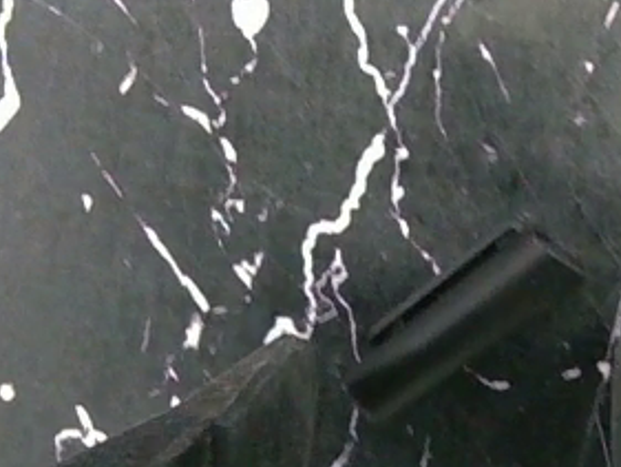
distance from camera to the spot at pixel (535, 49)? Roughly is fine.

About 14 cm

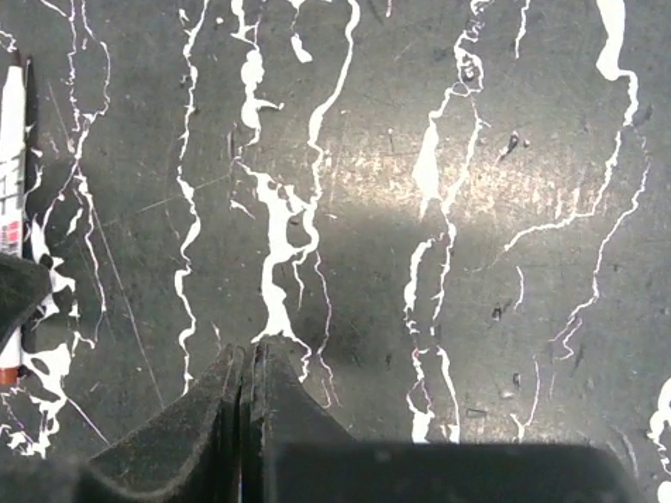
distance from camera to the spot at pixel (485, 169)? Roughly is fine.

About 23 cm

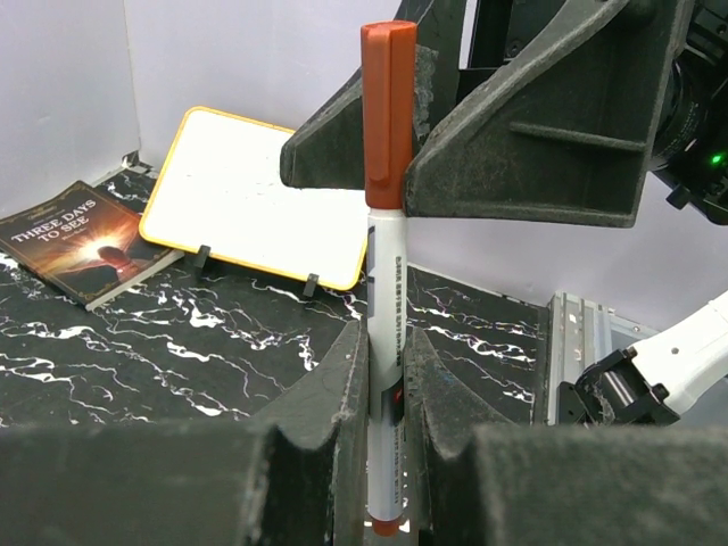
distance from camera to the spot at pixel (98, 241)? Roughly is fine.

About 67 cm

